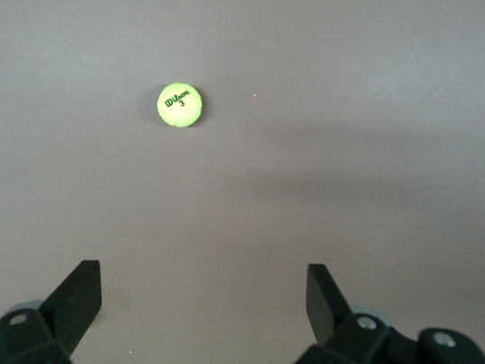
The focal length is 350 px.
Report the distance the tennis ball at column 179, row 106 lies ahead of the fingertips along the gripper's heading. 373 mm.
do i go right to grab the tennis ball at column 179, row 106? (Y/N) N.
